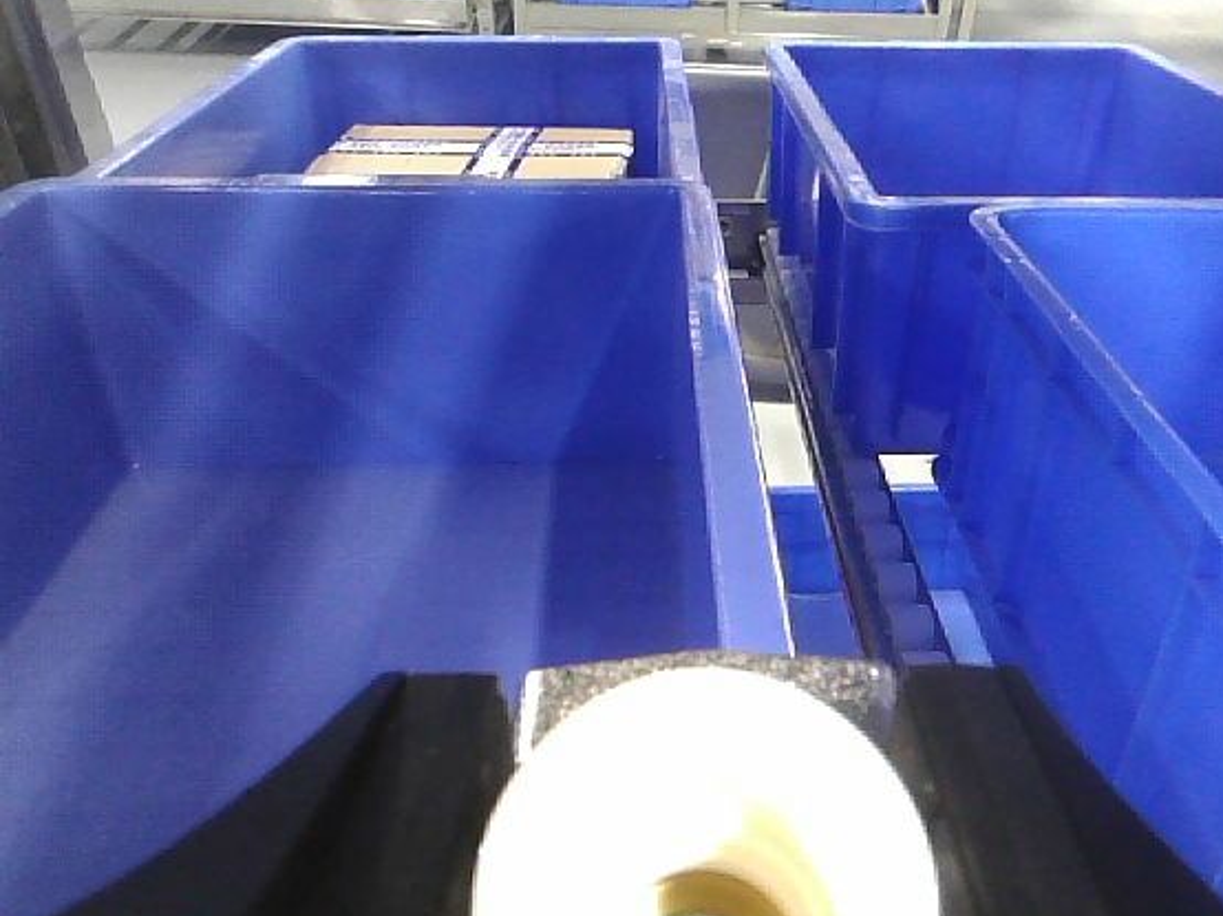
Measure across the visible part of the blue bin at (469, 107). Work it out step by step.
Actual size: about 34.4 cm
Edges: (180, 106), (690, 108)
Size in the image = sqrt((690 - 180)^2 + (108 - 106)^2) = 510 px
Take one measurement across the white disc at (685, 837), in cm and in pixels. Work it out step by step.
Actual size: about 3.7 cm
Edges: (484, 837), (926, 837)
Size in the image = 926 - 484 = 442 px
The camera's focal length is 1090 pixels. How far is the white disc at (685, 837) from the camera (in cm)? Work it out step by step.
Distance from the camera = focal length * actual size / size in the image = 1090 * 3.7 / 442 = 9.1 cm
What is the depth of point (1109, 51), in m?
0.977
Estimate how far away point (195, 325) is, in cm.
59.3
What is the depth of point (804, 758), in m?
0.099
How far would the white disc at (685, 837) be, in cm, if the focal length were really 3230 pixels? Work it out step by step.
Distance from the camera = focal length * actual size / size in the image = 3230 * 3.7 / 442 = 27.0 cm
